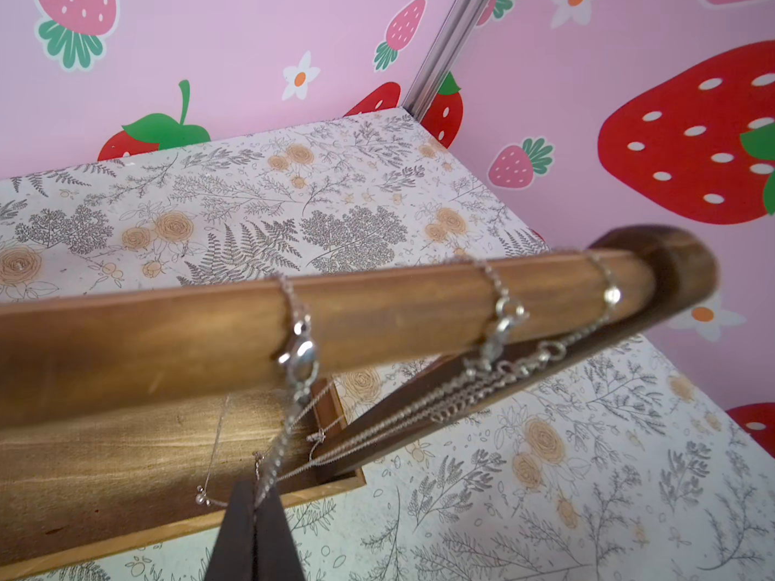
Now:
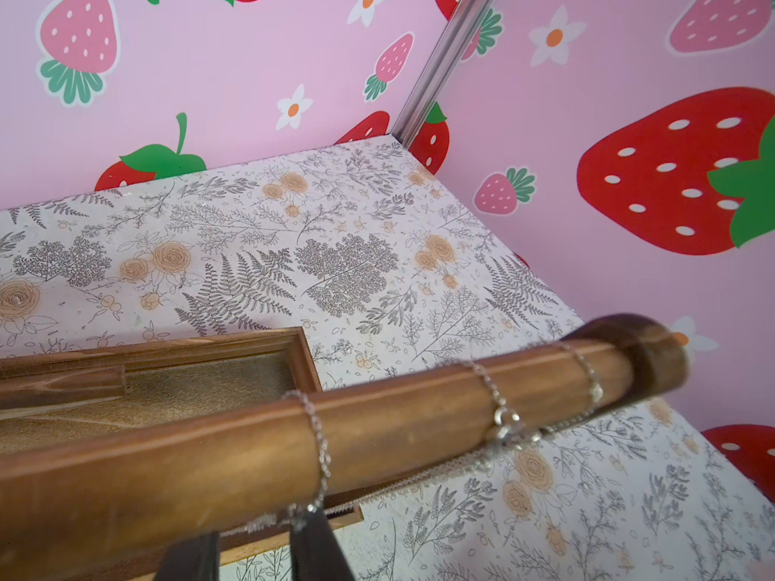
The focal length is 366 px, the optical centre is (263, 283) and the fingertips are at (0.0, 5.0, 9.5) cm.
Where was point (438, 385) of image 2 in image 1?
[432, 273]
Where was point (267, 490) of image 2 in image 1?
[231, 359]
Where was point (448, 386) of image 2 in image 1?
[443, 275]
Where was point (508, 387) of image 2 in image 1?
[512, 280]
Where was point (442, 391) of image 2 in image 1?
[436, 279]
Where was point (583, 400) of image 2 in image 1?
[597, 304]
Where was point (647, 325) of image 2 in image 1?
[673, 231]
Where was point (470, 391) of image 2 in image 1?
[468, 281]
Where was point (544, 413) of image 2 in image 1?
[552, 313]
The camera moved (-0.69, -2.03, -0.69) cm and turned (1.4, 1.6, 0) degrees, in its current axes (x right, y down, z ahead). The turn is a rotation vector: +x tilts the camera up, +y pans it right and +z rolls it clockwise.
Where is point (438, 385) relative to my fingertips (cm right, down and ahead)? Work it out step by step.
Match in image 1: (432, 273)
Lens distortion: small
Corrected for the turn = (432, 273) rotated by (-1.4, -1.6, 0) degrees = (420, 282)
Disparity in y = 282 - 385 = -103 px
Pixels from centre = 282 - 283 = -1 px
Depth = (focal length * move down - pixels from centre * move ahead) / disparity = (366 * (-2.03) - (-1) * (-0.69)) / (-103) = (-742.98 - 0.69) / (-103) = -743.67 / (-103) = 7.2 cm
Right of the camera = (x - centre x) * depth / focal length = (438 - 263) * 7.2 / 366 = 3.4 cm
Down from the camera = (y - centre y) * depth / focal length = (385 - 283) * 7.2 / 366 = 2.0 cm
From the fingertips = (right, down, depth) - fingertips = (3.4, 2.0, 7.2) - (0.0, 5.0, 9.5) = (3.4, -3.0, -2.3) cm
Between the fingers? no
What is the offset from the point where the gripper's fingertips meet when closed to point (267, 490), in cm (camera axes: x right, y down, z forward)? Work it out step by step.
Match in image 1: (231, 359)
Lens distortion: small
Corrected for the turn = (231, 359) rotated by (-1.4, -1.6, 0) degrees = (220, 369)
Disparity in y = 369 - 490 = -121 px
Pixels from centre = 369 - 283 = 86 px
Depth = (focal length * move down - pixels from centre * move ahead) / disparity = (366 * (-2.03) - 86 * (-0.69)) / (-121) = (-742.98 - (-59.34)) / (-121) = -683.64 / (-121) = 5.6 cm
Right of the camera: about 0.1 cm
Down from the camera: about 3.0 cm
From the fingertips = (right, down, depth) - fingertips = (0.1, 3.0, 5.6) - (0.0, 5.0, 9.5) = (0.1, -2.0, -3.9) cm
Between the fingers? no
